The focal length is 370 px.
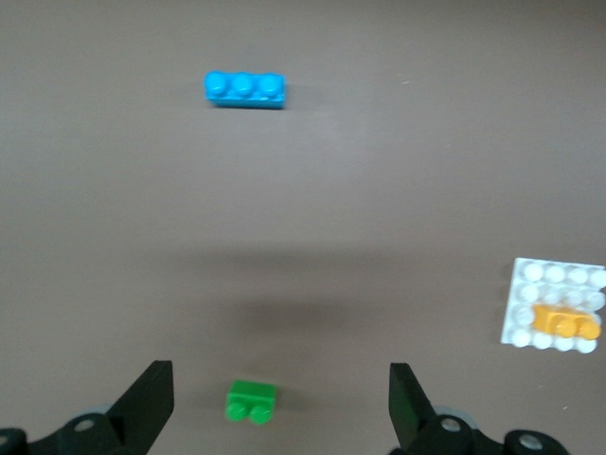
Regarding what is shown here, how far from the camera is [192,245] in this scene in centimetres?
50.8

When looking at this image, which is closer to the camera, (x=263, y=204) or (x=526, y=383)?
(x=263, y=204)

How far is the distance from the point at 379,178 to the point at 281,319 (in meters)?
0.241

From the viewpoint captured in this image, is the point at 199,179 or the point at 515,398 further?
the point at 515,398

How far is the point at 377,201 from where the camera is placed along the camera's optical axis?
0.505 metres

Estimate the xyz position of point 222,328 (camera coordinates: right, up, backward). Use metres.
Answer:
(-0.119, -0.139, -0.525)

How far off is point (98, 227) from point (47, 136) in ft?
0.445

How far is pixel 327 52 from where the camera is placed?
477mm

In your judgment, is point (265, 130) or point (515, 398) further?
point (515, 398)

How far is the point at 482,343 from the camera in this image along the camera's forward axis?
537 mm

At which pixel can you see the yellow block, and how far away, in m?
(565, 323), 0.489 m

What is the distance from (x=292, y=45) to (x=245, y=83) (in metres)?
0.096

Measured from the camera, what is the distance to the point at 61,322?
519 millimetres

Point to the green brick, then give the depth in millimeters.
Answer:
(253, 401), 497 millimeters

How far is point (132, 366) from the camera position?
530mm

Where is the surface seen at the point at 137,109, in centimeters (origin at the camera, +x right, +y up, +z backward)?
(-22.2, 16.1, -48.2)

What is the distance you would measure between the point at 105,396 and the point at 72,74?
452 mm

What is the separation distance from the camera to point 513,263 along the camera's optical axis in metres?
0.522

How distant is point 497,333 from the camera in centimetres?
53.5
